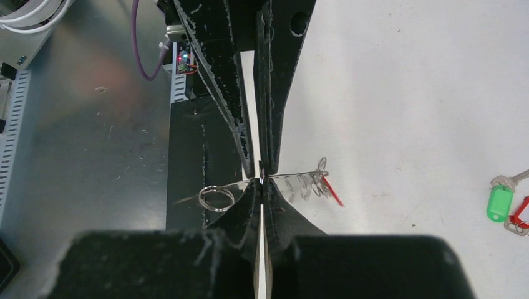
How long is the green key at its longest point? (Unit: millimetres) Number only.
48
